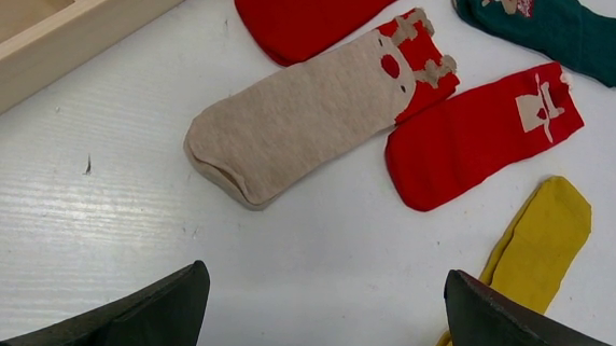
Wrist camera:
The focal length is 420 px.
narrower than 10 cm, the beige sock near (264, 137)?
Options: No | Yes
Yes
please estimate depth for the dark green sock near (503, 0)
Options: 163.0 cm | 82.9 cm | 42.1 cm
42.1 cm
